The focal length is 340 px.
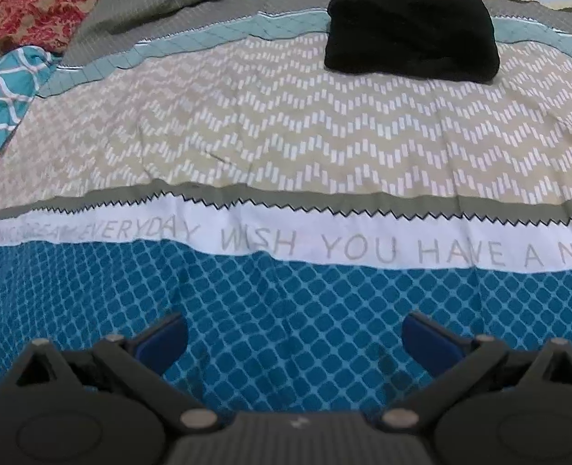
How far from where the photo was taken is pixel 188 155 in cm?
28.8

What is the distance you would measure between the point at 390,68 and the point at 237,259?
0.246 meters

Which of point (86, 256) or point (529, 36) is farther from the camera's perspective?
point (529, 36)

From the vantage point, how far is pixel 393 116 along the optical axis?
0.281 meters

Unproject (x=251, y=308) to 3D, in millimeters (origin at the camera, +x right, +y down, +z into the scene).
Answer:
(-21, 47, 207)

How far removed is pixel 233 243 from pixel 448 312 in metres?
0.149

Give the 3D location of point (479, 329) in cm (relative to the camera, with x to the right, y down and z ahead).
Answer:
(11.0, 5.6, 16.7)

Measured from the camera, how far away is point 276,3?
1.477ft

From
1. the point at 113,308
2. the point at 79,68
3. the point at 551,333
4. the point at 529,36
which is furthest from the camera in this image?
the point at 79,68

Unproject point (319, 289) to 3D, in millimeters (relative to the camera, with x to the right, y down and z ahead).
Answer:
(20, 35, 207)

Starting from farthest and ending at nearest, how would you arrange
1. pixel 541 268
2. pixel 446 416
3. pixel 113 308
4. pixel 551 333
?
pixel 113 308
pixel 541 268
pixel 551 333
pixel 446 416

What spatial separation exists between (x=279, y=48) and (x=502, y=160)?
0.933 feet

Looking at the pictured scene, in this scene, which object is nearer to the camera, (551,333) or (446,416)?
(446,416)

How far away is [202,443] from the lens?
0.170 feet

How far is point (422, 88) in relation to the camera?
0.296 m

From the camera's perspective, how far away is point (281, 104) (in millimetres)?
309

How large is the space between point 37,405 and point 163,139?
11.55 inches

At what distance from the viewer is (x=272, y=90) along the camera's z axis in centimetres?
32.5

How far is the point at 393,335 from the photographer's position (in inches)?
7.16

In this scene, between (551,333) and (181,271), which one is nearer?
(551,333)

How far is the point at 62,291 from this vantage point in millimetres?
234

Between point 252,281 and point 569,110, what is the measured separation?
1.128ft

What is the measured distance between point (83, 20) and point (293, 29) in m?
0.519
